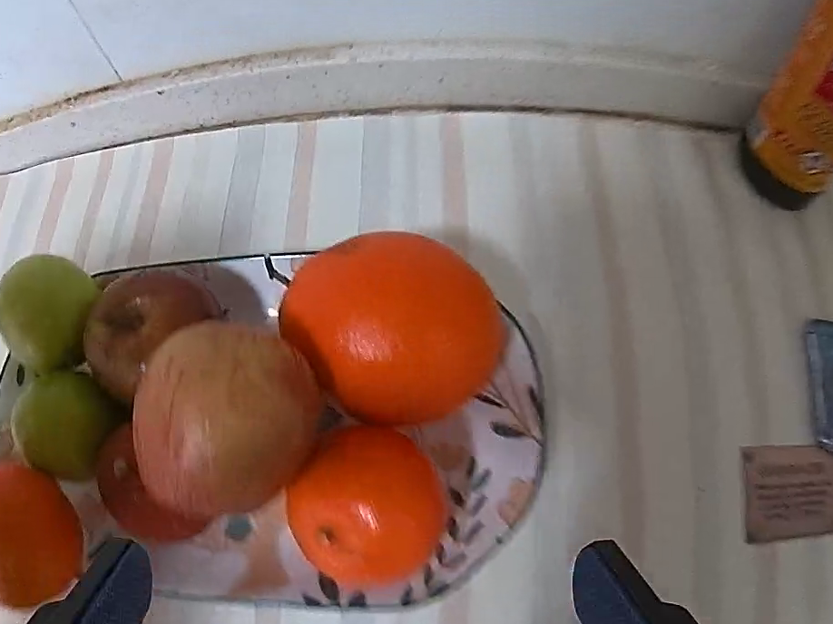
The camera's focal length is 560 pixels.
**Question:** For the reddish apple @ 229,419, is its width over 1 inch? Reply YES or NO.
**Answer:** YES.

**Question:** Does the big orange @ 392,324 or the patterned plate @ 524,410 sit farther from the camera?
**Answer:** The patterned plate.

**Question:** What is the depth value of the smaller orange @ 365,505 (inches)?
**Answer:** ~7.3 inches.

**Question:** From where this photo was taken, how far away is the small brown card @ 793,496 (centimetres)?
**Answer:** ~21.8 centimetres.

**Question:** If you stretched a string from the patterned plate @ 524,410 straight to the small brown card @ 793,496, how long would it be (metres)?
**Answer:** ~0.159 metres.

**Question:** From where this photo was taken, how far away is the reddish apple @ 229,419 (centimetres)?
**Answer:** ~16.6 centimetres.

